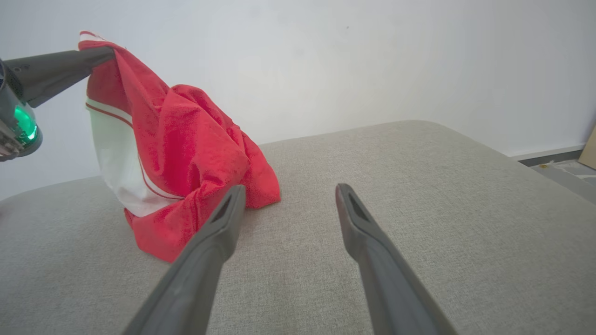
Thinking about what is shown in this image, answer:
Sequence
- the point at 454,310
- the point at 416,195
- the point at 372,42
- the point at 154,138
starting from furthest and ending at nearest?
the point at 372,42 > the point at 416,195 > the point at 154,138 > the point at 454,310

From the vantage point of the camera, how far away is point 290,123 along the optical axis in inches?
26.05

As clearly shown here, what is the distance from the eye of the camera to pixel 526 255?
0.188m

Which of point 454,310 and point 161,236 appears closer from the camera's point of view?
point 454,310

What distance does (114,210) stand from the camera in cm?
31.2

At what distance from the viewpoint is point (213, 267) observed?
0.238 ft

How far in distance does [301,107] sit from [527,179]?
49.9 cm

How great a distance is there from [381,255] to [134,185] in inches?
9.40

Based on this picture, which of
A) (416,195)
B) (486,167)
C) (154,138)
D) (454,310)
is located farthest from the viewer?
(486,167)

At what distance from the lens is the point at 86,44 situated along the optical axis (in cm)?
18.0

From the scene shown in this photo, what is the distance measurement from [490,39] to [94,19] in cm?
101.1

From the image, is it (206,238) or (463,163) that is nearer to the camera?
(206,238)

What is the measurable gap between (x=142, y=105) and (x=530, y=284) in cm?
35.6

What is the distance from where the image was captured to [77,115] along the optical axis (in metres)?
0.606

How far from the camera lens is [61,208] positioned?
341mm

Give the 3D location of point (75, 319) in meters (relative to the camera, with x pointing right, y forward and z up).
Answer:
(-0.195, 0.188, -0.135)

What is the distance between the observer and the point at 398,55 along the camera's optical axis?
593mm

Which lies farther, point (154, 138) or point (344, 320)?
point (154, 138)

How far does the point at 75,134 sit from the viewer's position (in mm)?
629

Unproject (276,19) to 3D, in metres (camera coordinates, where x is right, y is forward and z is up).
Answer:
(-0.046, 0.538, 0.356)

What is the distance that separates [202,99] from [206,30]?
430mm

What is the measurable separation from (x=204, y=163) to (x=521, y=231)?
305 mm

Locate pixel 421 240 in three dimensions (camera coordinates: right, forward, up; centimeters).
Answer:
(12.0, 21.4, -7.0)
